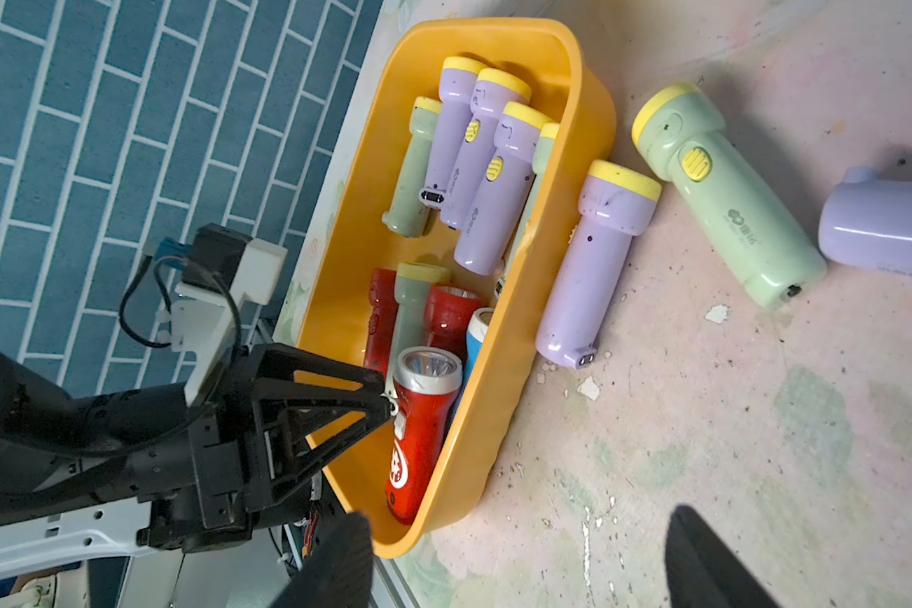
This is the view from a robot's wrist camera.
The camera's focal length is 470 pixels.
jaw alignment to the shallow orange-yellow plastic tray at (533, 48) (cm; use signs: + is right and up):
+2, +6
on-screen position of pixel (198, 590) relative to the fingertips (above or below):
below
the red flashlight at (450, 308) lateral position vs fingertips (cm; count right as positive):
-4
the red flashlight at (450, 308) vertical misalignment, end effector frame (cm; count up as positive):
-10
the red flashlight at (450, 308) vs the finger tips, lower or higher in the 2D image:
higher
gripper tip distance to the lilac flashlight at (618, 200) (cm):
21
